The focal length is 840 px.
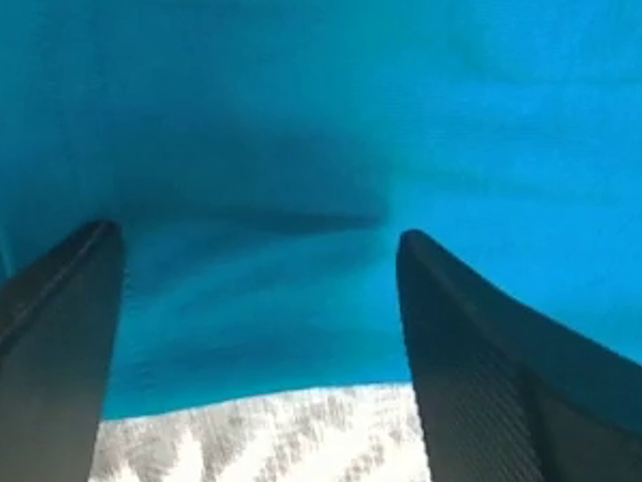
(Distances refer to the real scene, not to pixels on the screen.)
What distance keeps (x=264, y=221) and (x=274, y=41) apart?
3.6cm

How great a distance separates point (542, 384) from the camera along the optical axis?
0.082 m

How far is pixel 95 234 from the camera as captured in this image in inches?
5.30

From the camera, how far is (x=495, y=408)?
8.7 cm

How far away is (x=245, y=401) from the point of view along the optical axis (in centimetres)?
18.8

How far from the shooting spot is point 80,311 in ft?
0.382

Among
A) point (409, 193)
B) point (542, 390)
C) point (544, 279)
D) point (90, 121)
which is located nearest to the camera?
point (542, 390)

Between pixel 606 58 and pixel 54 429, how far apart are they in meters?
0.110

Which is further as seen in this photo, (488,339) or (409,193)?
(409,193)

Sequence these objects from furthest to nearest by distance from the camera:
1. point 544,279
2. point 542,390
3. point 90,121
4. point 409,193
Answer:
point 544,279 > point 409,193 > point 90,121 > point 542,390

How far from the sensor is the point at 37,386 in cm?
9.6

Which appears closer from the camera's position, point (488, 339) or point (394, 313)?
point (488, 339)

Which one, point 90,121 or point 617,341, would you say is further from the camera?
point 617,341

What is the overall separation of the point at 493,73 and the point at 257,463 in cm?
10.9

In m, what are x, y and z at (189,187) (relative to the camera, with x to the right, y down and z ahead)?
(-0.023, -0.010, 0.147)

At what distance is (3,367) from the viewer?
8.4 cm

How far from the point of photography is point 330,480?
0.215 metres

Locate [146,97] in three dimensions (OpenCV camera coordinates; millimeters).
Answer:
(-28, -23, 134)

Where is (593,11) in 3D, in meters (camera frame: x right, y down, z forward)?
(0.046, -0.039, 0.143)

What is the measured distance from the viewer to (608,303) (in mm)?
188

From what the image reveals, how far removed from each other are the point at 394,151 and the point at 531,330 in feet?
0.203

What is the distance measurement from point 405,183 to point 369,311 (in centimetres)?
3.2

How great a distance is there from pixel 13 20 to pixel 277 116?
0.046 meters
